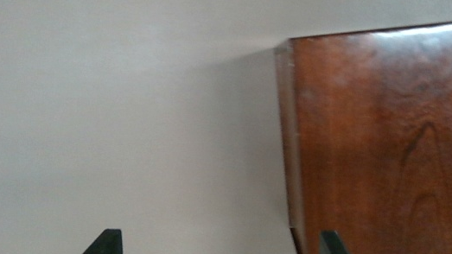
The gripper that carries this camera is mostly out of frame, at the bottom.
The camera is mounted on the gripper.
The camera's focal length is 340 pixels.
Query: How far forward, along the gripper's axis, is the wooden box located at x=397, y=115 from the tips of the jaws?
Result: 9.3in
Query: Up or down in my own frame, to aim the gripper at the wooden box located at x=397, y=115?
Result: up
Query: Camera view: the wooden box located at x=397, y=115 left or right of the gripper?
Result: right
